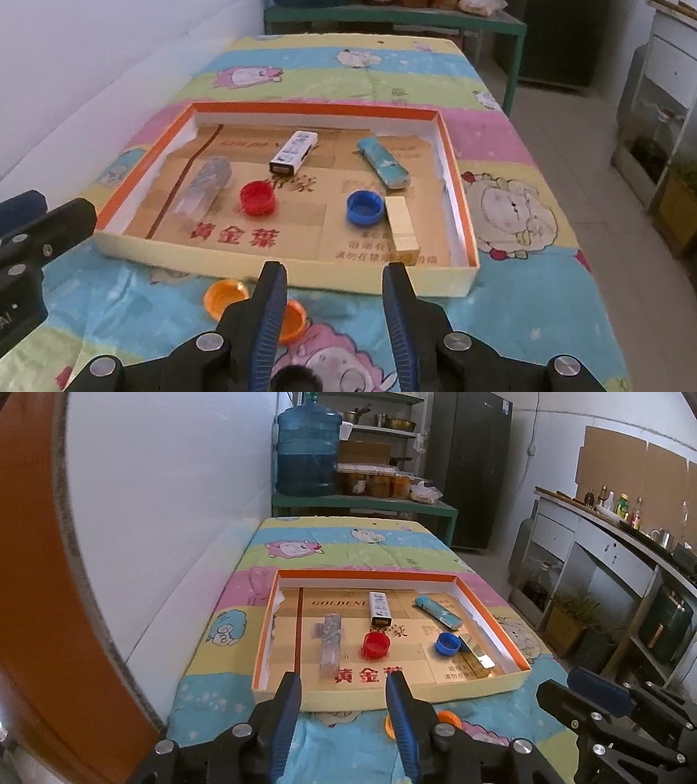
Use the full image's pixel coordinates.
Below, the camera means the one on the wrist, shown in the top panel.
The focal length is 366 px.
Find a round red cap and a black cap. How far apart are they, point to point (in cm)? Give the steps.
Round red cap: pixel (259, 199), depth ≈ 31.5 cm
Black cap: pixel (295, 389), depth ≈ 18.0 cm
Difference in the image plane ≈ 10.9 cm
Depth difference = 31.5 - 18.0 = 13.5 cm
Straight-line distance = sqrt(difference in the image plane^2 + depth difference^2) = sqrt(10.9^2 + 13.5^2) = 17.4 cm
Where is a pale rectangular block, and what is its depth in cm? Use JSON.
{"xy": [402, 225], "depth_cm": 27.4}
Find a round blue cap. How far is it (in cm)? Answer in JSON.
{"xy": [365, 209], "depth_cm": 30.8}
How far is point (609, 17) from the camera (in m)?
1.660
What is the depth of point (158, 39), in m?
0.485
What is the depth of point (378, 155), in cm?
35.5
